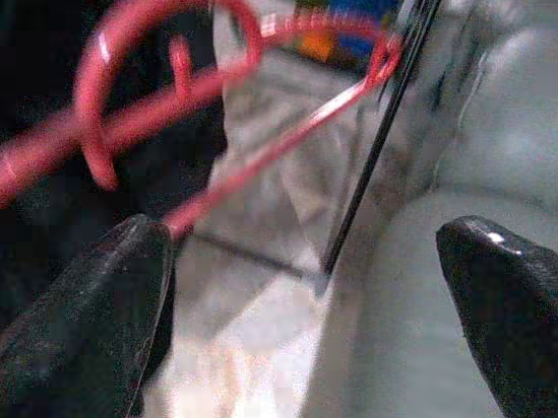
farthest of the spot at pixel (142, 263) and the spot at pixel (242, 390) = the spot at pixel (242, 390)
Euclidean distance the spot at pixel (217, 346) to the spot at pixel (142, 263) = 78 centimeters
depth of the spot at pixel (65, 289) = 7 centimeters
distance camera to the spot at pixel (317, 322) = 85 centimeters
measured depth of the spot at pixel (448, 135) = 51 centimeters
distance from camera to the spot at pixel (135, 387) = 8 centimeters
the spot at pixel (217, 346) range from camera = 81 centimeters
